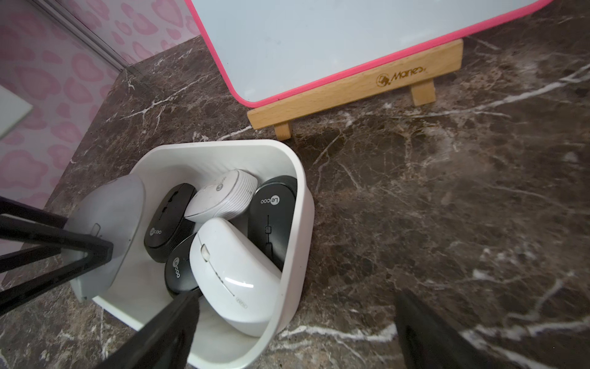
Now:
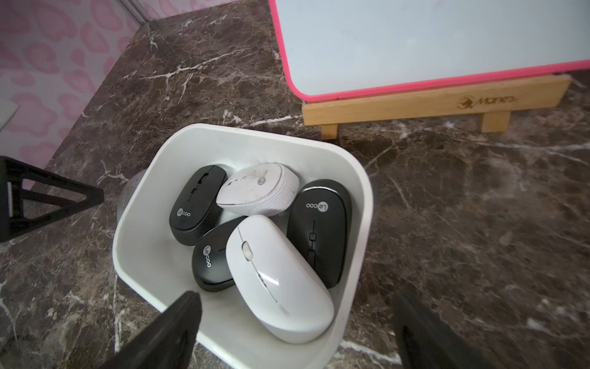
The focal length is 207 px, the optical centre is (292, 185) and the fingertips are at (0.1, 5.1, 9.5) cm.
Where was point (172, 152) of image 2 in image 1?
[141, 176]
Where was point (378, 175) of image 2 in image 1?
[329, 164]
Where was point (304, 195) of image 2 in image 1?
[259, 193]
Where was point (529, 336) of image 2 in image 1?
[475, 287]
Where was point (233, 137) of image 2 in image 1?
[192, 152]
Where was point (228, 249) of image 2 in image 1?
[191, 256]
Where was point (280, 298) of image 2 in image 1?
[236, 291]
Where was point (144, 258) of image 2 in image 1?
[123, 283]
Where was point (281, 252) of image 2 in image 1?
[234, 247]
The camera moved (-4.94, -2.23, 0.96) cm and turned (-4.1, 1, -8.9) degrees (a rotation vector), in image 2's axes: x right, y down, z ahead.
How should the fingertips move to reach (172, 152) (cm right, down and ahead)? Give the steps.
In image 1: (141, 176)
Lens distortion: small
With the camera's turn undone = (141, 176) rotated by (4.1, -1, 8.9) degrees = (138, 137)
Shift in x = 138 − 172 = -34 px
Pixels from centre = 138 − 292 = -154 px
Depth = (focal length × move right − pixels from centre × move ahead) / shift = (207 × (-4.94) − (-154) × 0.96) / (-34) = (-1022.58 − (-147.84)) / (-34) = -874.74 / (-34) = 25.7 cm
Right of the camera ≈ -15.1 cm
Down from the camera ≈ -3.8 cm
Offset = (right, down, depth) − fingertips = (-15.1, -3.8, 25.7) − (0.1, 5.1, 9.5) = (-15.2, -8.9, 16.2) cm
If I closed now, would that point be between the fingertips? no
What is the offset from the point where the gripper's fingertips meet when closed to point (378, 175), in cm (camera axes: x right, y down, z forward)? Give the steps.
In image 1: (329, 164)
Lens distortion: small
With the camera's turn undone = (329, 164) rotated by (4.1, -1, 8.9) degrees = (330, 155)
Shift in x = 330 − 378 = -48 px
Pixels from centre = 330 − 292 = 38 px
Depth = (focal length × move right − pixels from centre × move ahead) / shift = (207 × (-4.94) − 38 × 0.96) / (-48) = (-1022.58 − 36.48) / (-48) = -1059.06 / (-48) = 22.1 cm
Right of the camera ≈ 9.2 cm
Down from the camera ≈ -0.9 cm
Offset = (right, down, depth) − fingertips = (9.2, -0.9, 22.1) − (0.1, 5.1, 9.5) = (9.1, -6.0, 12.6) cm
If I closed now, would that point be between the fingertips? no
